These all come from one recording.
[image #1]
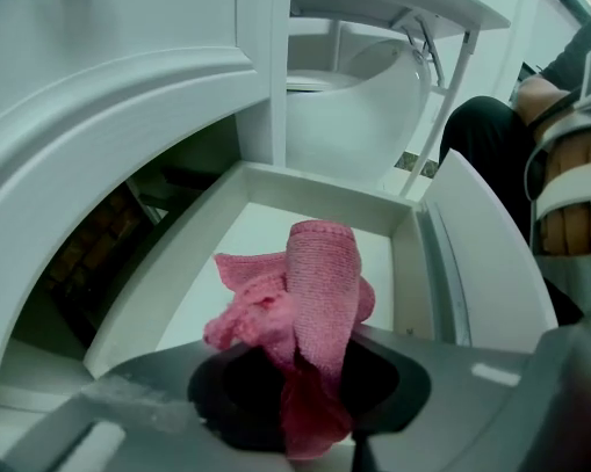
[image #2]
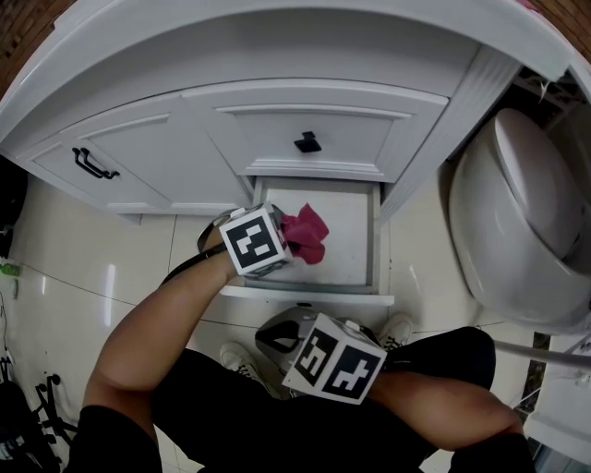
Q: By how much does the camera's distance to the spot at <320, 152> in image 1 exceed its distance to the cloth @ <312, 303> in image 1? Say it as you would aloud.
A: Seventeen inches
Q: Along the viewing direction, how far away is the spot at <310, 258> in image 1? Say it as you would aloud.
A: Three inches
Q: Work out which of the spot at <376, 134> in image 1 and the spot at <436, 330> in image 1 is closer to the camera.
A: The spot at <436, 330> in image 1
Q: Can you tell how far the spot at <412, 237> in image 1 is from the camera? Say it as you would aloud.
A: Seven inches
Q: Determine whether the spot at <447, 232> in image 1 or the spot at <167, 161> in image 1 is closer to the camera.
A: The spot at <447, 232> in image 1
